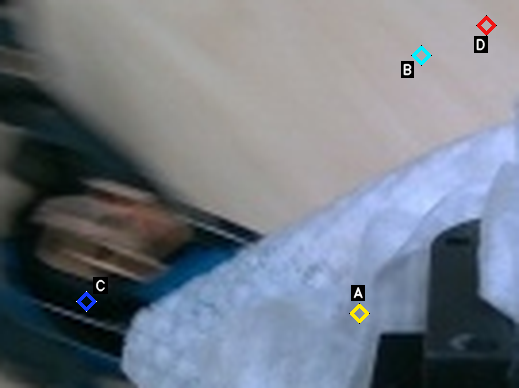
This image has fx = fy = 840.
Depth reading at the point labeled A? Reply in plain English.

It's 3.6 in away.

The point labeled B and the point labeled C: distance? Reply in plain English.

It comes to 5.2 in.

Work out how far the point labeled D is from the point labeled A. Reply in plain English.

Estimated: 7.0 in.

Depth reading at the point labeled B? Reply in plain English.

The camera is 9.5 in from the point labeled B.

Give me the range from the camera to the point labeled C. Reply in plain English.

The camera is 5.9 in from the point labeled C.

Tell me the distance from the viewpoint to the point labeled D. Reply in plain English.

Approximately 9.7 in.

